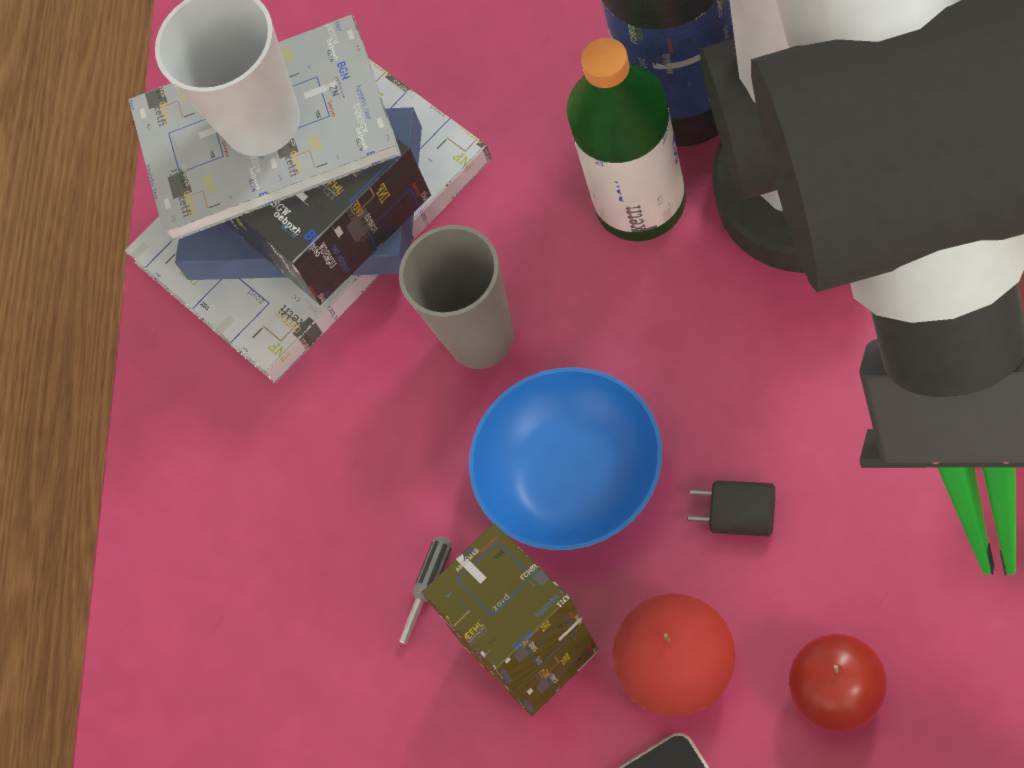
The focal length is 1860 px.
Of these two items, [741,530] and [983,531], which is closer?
[983,531]

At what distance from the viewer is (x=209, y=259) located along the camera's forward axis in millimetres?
1372

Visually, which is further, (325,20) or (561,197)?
(325,20)

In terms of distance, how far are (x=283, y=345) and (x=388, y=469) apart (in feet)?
0.406

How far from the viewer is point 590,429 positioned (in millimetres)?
1313

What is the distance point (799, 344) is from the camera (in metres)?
1.314

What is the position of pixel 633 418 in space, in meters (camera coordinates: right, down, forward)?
(0.084, 0.024, 1.293)

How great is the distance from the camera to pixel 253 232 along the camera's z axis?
1.307 metres

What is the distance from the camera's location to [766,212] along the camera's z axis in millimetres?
1321

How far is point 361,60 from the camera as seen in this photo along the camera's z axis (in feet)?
4.317

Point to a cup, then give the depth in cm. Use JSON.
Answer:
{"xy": [220, 57], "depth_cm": 128.2}

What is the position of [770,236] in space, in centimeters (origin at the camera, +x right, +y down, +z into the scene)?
(18.2, -10.4, 131.3)

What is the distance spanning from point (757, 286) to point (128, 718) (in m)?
0.539

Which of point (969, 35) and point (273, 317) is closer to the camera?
point (969, 35)

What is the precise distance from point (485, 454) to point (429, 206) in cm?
21.0

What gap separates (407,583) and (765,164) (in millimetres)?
379

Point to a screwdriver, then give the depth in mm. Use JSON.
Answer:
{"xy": [424, 577], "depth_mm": 1282}

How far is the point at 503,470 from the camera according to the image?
1.305 metres

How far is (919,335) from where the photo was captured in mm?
839
